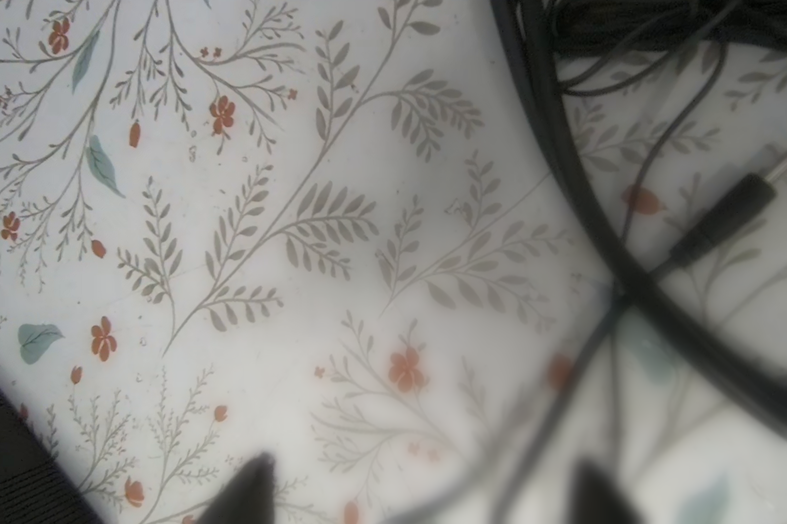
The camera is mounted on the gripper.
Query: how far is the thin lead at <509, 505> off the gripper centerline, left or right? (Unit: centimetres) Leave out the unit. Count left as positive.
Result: -2.7
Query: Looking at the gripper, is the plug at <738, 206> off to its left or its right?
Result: right
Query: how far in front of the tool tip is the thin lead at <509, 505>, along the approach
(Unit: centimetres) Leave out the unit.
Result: 2.7
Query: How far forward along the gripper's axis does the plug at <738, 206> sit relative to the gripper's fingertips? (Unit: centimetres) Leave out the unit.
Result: 4.4
